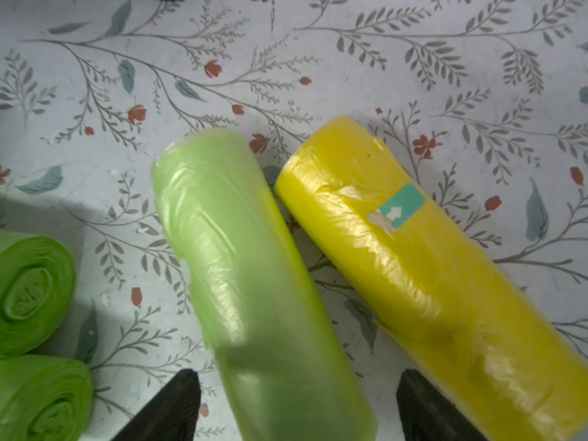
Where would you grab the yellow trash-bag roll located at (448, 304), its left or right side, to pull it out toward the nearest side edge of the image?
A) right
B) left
A
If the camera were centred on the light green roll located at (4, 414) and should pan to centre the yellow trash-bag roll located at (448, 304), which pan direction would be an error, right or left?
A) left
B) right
A
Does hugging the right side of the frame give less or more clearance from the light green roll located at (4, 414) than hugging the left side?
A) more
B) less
A
